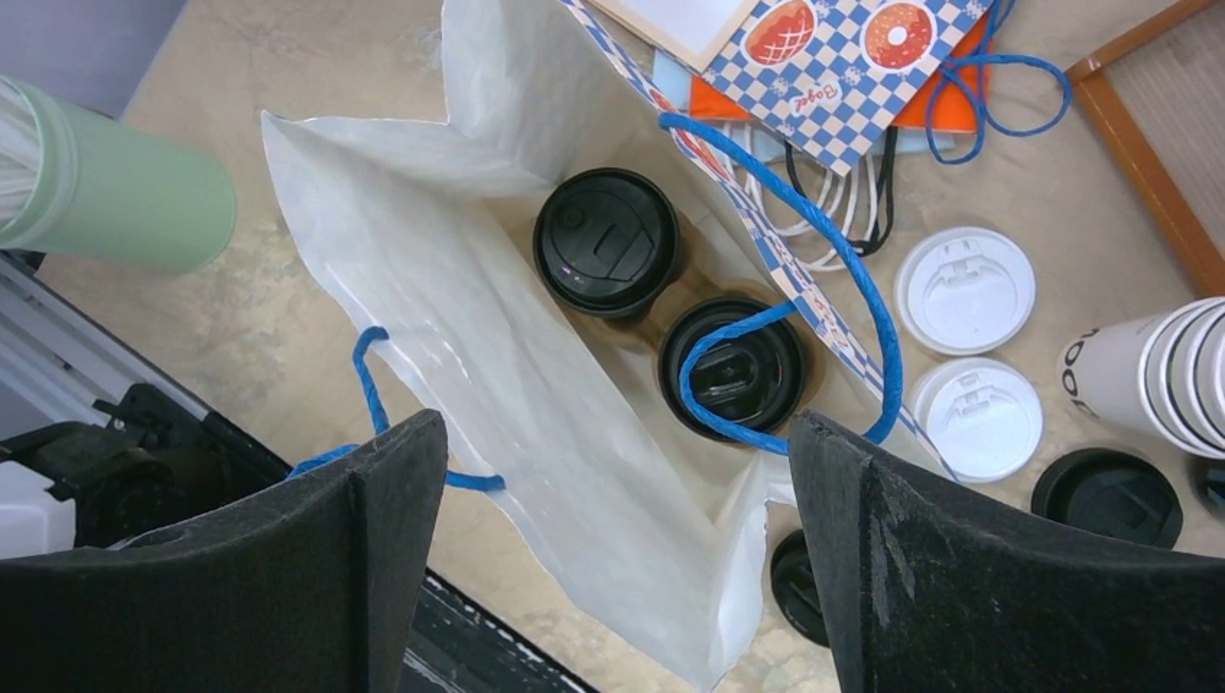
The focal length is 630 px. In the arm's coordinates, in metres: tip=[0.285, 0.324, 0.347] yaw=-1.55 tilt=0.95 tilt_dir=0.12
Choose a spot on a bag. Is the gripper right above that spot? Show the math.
Bag: at (410, 195)
Spot straight below the gripper: (675, 398)
Gap right in the picture ≈ -0.134 m
Gap up in the picture ≈ 0.109 m
Picture right, in the arm's axes = (cos(yaw), sin(yaw)) = (cos(-1.55), sin(-1.55)) = (0.021, -1.000)
Picture up, in the arm's axes = (-sin(yaw), cos(yaw)) = (1.000, 0.021)
Move = gap right · picture right + gap up · picture up = -0.134 · (0.021, -1.000) + 0.109 · (1.000, 0.021) = (0.106, 0.136) m
Target = tip + move = (0.285, 0.324) + (0.106, 0.136) = (0.391, 0.460) m
Distance to move = √(0.106² + 0.136²) = 0.172 m
Lined up (within 0.02 m)? 0.172 ≥ 0.02, so no
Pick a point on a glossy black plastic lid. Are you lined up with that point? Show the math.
Glossy black plastic lid: at (1104, 491)
Spot straight below the gripper: (675, 398)
Gap right in the picture ≈ 0.285 m
Gap up in the picture ≈ -0.065 m
Picture right, in the arm's axes = (cos(yaw), sin(yaw)) = (cos(-1.55), sin(-1.55)) = (0.021, -1.000)
Picture up, in the arm's axes = (-sin(yaw), cos(yaw)) = (1.000, 0.021)
Move = gap right · picture right + gap up · picture up = 0.285 · (0.021, -1.000) + (-0.065) · (1.000, 0.021) = (-0.059, -0.286) m
Target = tip + move = (0.285, 0.324) + (-0.059, -0.286) = (0.226, 0.038) m
Distance to move = √((-0.059)² + (-0.286)²) = 0.292 m
Lined up (within 0.02 m)? 0.292 ≥ 0.02, so no
